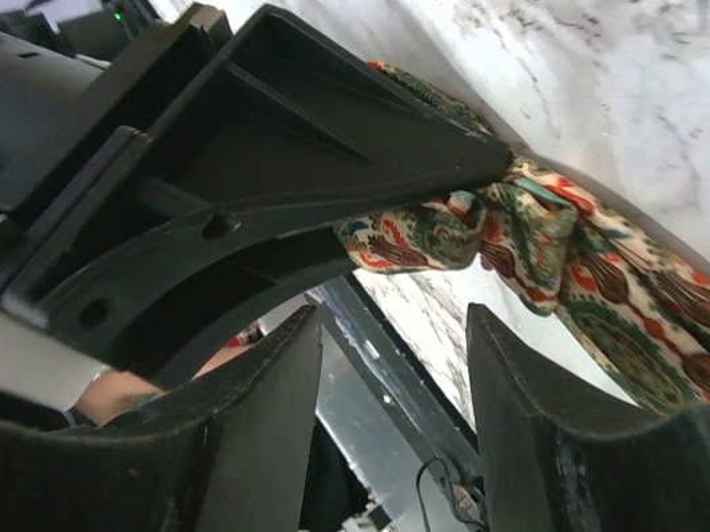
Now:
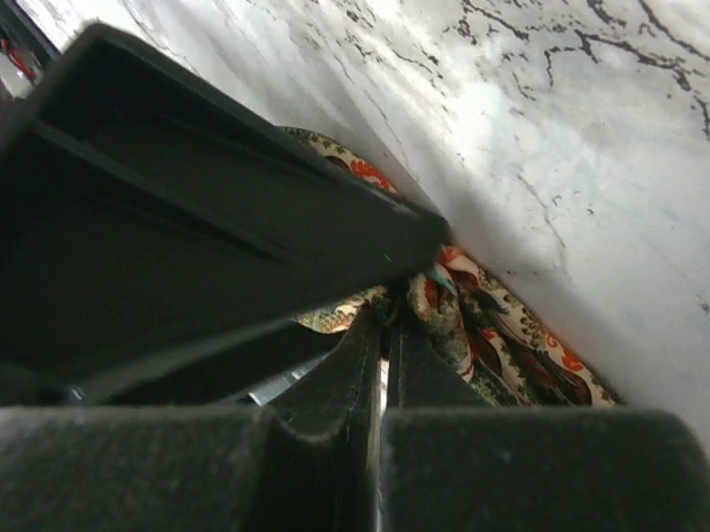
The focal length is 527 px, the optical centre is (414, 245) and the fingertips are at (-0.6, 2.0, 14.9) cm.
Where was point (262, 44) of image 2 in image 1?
[422, 29]
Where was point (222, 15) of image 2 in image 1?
[387, 8]
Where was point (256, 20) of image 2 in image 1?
[421, 8]
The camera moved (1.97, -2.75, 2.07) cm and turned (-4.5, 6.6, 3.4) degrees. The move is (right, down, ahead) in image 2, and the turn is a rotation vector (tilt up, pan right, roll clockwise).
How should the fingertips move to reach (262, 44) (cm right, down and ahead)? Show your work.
In image 1: (422, 29)
Lens distortion: small
Corrected for the turn = (422, 29) rotated by (4.5, -6.6, -3.4) degrees = (346, -21)
Disparity in x = 346 - 262 = 84 px
Pixels from centre = 346 - 414 = -68 px
Depth = (focal length * move right - pixels from centre * move ahead) / disparity = (527 * 1.97 - (-68) * 2.07) / 84 = (1038.19 - (-140.76)) / 84 = 1178.95 / 84 = 14.0 cm
Right of the camera = (x - centre x) * depth / focal length = (262 - 414) * 14.0 / 527 = -4.0 cm
Down from the camera = (y - centre y) * depth / focal length = (44 - 245) * 14.0 / 527 = -5.3 cm
From the fingertips = (right, down, depth) - fingertips = (-4.0, -5.3, 14.0) - (-0.6, 2.0, 14.9) = (-3.4, -7.3, -0.9) cm
If I closed now, would that point be between the fingertips? no
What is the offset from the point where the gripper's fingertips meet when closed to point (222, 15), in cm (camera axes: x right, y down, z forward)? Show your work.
In image 1: (387, 8)
Lens distortion: small
Corrected for the turn = (387, 8) rotated by (4.5, -6.6, -3.4) degrees = (307, -44)
Disparity in x = 307 - 222 = 85 px
Pixels from centre = 307 - 414 = -107 px
Depth = (focal length * move right - pixels from centre * move ahead) / disparity = (527 * 1.97 - (-107) * 2.07) / 85 = (1038.19 - (-221.49)) / 85 = 1259.68 / 85 = 14.8 cm
Right of the camera = (x - centre x) * depth / focal length = (222 - 414) * 14.8 / 527 = -5.4 cm
Down from the camera = (y - centre y) * depth / focal length = (15 - 245) * 14.8 / 527 = -6.5 cm
From the fingertips = (right, down, depth) - fingertips = (-5.4, -6.5, 14.8) - (-0.6, 2.0, 14.9) = (-4.8, -8.5, -0.1) cm
If I closed now, would that point be between the fingertips? no
